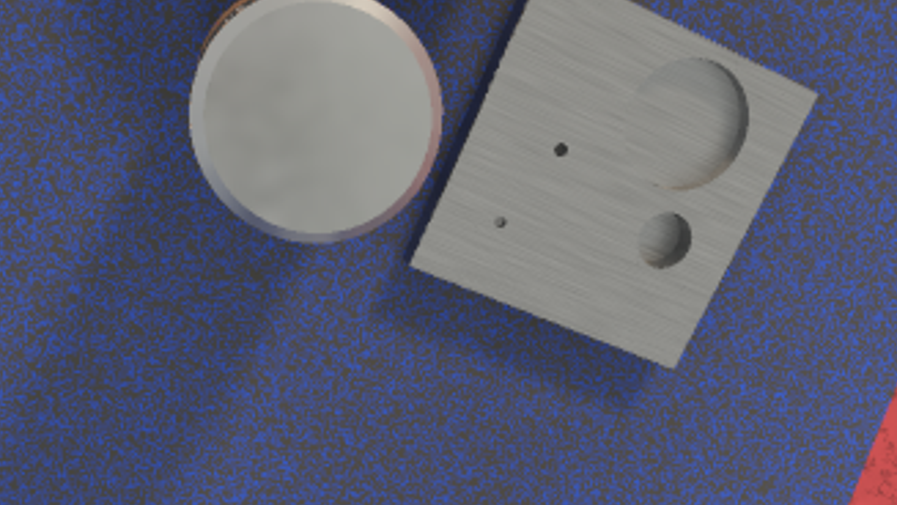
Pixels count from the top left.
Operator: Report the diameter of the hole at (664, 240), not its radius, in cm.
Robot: Around 2.4 cm
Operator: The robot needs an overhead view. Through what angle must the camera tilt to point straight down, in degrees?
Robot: Around 19°
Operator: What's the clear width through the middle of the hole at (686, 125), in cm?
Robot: Around 5.3 cm
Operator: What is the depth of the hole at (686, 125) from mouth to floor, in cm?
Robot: Around 0.7 cm
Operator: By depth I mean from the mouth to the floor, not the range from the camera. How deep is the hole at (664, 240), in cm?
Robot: Around 1.2 cm
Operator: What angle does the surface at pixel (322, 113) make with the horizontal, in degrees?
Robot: Around 0°
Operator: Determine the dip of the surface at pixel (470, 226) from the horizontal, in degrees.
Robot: Around 0°
